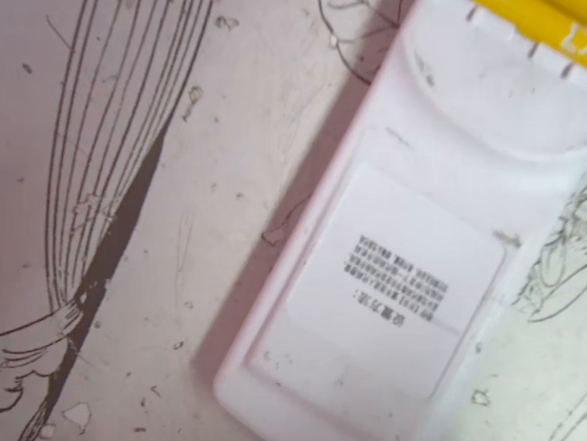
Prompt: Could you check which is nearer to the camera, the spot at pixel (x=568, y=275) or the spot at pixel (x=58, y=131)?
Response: spot at pixel (x=568, y=275)

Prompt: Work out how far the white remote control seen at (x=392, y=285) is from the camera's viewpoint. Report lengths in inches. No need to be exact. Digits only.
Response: 4

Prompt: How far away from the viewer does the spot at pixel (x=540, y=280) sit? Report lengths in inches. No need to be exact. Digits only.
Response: 5

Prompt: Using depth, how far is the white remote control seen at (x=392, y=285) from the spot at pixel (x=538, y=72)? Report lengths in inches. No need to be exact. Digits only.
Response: 2

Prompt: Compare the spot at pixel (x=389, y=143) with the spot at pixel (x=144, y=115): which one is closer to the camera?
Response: spot at pixel (x=389, y=143)

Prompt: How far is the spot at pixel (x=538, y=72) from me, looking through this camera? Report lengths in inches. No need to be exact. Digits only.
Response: 4

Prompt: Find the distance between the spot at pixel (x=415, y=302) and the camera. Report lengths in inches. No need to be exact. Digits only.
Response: 4

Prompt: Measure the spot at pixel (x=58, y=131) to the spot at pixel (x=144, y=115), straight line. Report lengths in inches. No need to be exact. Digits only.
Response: 1

